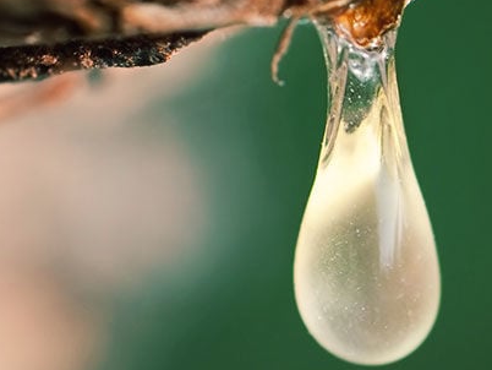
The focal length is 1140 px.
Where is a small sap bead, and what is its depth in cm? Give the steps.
Position in the image: (365, 218)
Opposite edges: (350, 42), (370, 363)
Size in the image = sqrt((370 - 350)^2 + (363 - 42)^2) = 322 px
Physical size ≈ 1.5 cm
Depth = focal length * physical size / size in the image = 1140 * 1.5 / 322 = 5.3 cm
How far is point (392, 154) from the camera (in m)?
0.05
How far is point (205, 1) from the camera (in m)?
0.04
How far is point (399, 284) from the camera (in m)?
0.05
